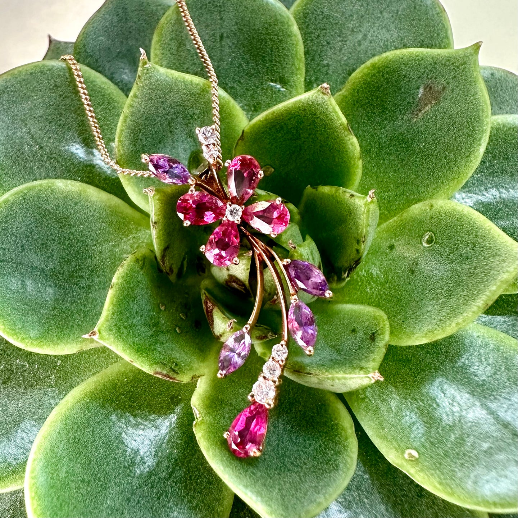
Work out how far the thick fleshy leaf at pixel <417, 124> is from the pink gemstone at pixel <248, 431>.
Answer:
4.5 centimeters
Find the distance between the thick fleshy leaf at pixel <417, 124> and the camera.
Answer:
9.9 centimeters
I need the width of the thick fleshy leaf at pixel <417, 124>.
Answer:
2.0 centimeters
